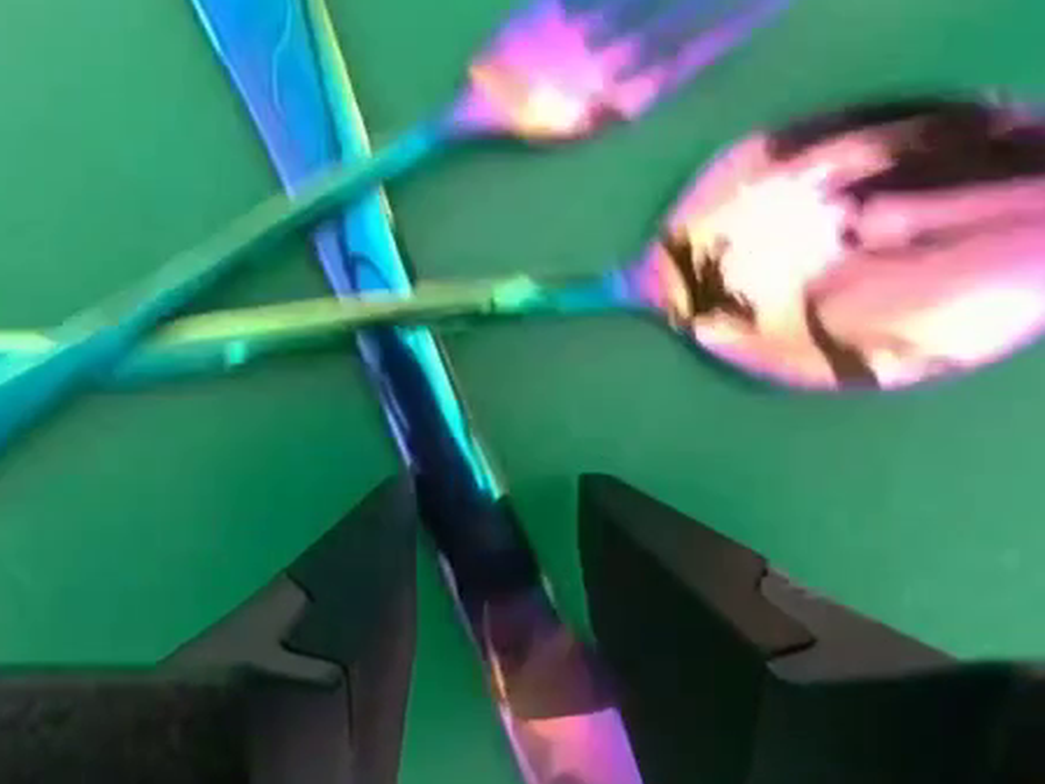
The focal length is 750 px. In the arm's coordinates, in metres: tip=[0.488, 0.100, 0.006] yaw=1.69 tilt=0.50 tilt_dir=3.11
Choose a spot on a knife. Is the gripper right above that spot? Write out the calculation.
Knife: at (473, 512)
Where the gripper would land: (495, 502)
Gap right in the picture: about -0.003 m
Gap up in the picture: about -0.001 m
Picture right, in the arm's axes = (cos(yaw), sin(yaw)) = (cos(1.69), sin(1.69)) = (-0.119, 0.993)
Picture up, in the arm's axes = (-sin(yaw), cos(yaw)) = (-0.993, -0.119)
Move = gap right * picture right + gap up * picture up = -0.003 * (-0.119, 0.993) + (-0.001) * (-0.993, -0.119) = (0.001, -0.003) m
Target = tip + move = (0.488, 0.100) + (0.001, -0.003) = (0.489, 0.097) m
Length of the move = sqrt(0.001^2 + (-0.003)^2) = 0.003 m
Lined up (within 0.02 m)? 0.003 < 0.02, so yes
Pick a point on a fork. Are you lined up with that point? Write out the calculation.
Fork: at (606, 47)
Where the gripper would land: (495, 502)
Gap right in the picture: about 0.017 m
Gap up in the picture: about 0.067 m
Picture right, in the arm's axes = (cos(yaw), sin(yaw)) = (cos(1.69), sin(1.69)) = (-0.119, 0.993)
Picture up, in the arm's axes = (-sin(yaw), cos(yaw)) = (-0.993, -0.119)
Move = gap right * picture right + gap up * picture up = 0.017 * (-0.119, 0.993) + 0.067 * (-0.993, -0.119) = (-0.069, 0.009) m
Target = tip + move = (0.488, 0.100) + (-0.069, 0.009) = (0.419, 0.109) m
Length of the move = sqrt((-0.069)^2 + 0.009^2) = 0.070 m
Lined up (within 0.02 m)? 0.070 >= 0.02, so no
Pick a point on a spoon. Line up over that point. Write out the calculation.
Spoon: at (904, 210)
Where the gripper would land: (495, 502)
Gap right in the picture: about 0.054 m
Gap up in the picture: about 0.040 m
Picture right, in the arm's axes = (cos(yaw), sin(yaw)) = (cos(1.69), sin(1.69)) = (-0.119, 0.993)
Picture up, in the arm's axes = (-sin(yaw), cos(yaw)) = (-0.993, -0.119)
Move = gap right * picture right + gap up * picture up = 0.054 * (-0.119, 0.993) + 0.040 * (-0.993, -0.119) = (-0.046, 0.049) m
Target = tip + move = (0.488, 0.100) + (-0.046, 0.049) = (0.442, 0.149) m
Length of the move = sqrt((-0.046)^2 + 0.049^2) = 0.067 m
Lined up before moving (within 0.02 m)? 0.067 >= 0.02, so no
